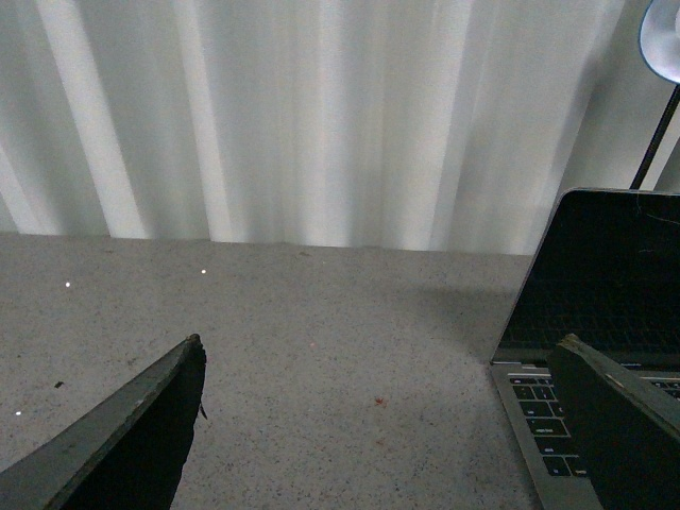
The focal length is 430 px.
From where the camera stands, is point (469,432) or point (618,47) closer? point (469,432)
nearer the camera? point (640,459) or point (444,284) point (640,459)
Quick one: depth of point (74,45)? (Unit: cm) Digits only. 50.8
Report the depth value at point (147,311). (Unit: cm) Digits only. 50.4
From this vantage point, how far off is point (225,353)? (Unit: cm) Digits only. 44.7
